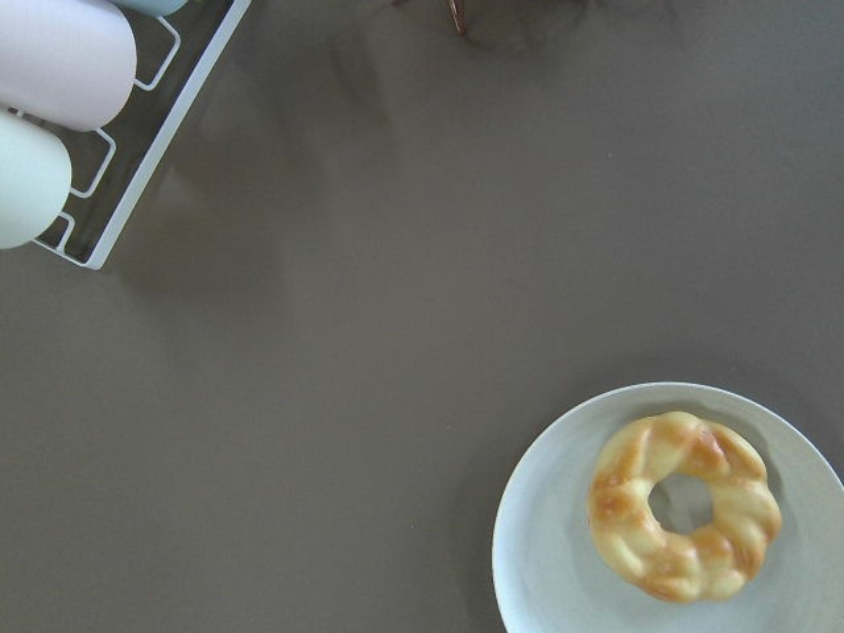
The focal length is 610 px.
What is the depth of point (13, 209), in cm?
31.8
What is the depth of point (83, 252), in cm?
41.7
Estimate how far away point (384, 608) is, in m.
0.375
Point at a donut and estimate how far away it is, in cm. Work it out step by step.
Pixel: (707, 563)
Opposite edges: (640, 587), (723, 426)
Span in pixels = sqrt((723 - 640)^2 + (587 - 426)^2) = 181 px
Real span ≈ 10.1 cm
Depth = focal length * real span / span in pixels = 610 * 10.1 / 181 = 34.0 cm
